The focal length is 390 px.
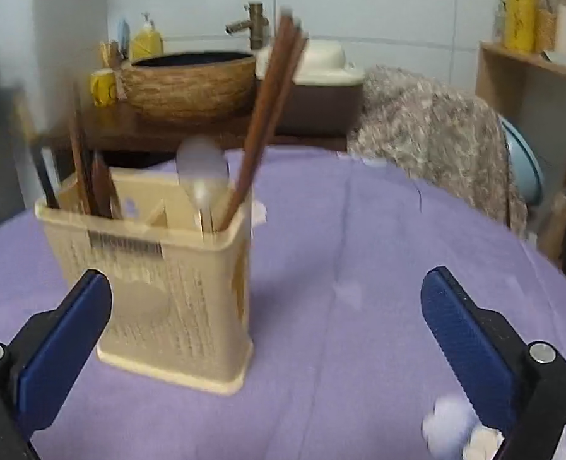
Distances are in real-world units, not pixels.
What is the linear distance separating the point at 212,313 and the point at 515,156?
97.6 cm

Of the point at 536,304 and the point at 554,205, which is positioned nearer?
the point at 536,304

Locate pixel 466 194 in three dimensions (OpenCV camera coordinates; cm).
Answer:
(41.7, -6.8, 81.2)

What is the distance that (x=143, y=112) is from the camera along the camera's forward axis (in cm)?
86.3

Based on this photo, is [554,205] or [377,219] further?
[554,205]

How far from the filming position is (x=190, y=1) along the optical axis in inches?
41.42

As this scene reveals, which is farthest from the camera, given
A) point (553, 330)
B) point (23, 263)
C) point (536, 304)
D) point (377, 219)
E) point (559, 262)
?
point (559, 262)

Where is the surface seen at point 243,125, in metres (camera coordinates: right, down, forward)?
(-0.089, -0.236, 0.859)

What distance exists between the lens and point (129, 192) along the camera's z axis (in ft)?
0.910

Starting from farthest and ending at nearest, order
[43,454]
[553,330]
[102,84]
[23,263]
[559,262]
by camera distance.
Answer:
[102,84] → [559,262] → [23,263] → [553,330] → [43,454]

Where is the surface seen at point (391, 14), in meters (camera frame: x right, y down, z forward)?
(0.349, -0.655, 1.038)

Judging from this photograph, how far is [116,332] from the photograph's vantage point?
278mm

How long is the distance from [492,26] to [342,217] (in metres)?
1.024

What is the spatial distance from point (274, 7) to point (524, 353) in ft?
3.980

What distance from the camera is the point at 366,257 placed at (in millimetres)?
436

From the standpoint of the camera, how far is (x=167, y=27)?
1098 millimetres

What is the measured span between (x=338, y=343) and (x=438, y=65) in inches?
43.26

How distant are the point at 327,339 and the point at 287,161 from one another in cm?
35.9

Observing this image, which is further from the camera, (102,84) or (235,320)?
(102,84)

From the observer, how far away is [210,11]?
42.07 inches

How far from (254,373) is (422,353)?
0.146m

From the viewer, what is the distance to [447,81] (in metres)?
1.139

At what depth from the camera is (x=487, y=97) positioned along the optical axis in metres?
1.131
